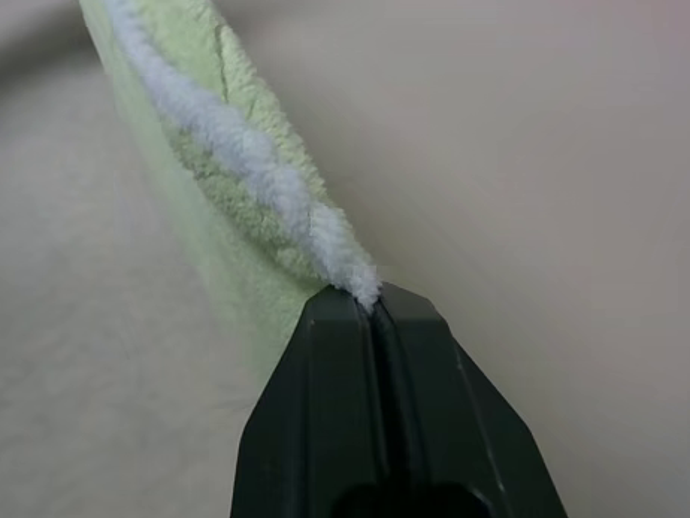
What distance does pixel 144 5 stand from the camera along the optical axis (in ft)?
0.444

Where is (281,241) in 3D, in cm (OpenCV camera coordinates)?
(-1.0, -0.3, 9.6)

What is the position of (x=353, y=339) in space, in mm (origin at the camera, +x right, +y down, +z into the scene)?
(1, 10, 73)

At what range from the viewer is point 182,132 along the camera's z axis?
0.354 feet

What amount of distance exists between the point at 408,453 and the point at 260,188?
0.050 meters

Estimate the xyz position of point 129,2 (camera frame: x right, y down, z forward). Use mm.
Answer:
(-52, -62, 137)

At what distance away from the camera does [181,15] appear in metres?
0.132

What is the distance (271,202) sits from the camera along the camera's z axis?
0.095 metres

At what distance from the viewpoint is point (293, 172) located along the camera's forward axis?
9.5 cm

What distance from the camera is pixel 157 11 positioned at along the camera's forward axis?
0.437 ft

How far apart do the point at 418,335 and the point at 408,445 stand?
16mm

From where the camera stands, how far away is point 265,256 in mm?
102

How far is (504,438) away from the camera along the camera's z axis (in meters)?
0.066

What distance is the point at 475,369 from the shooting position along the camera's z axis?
73 millimetres
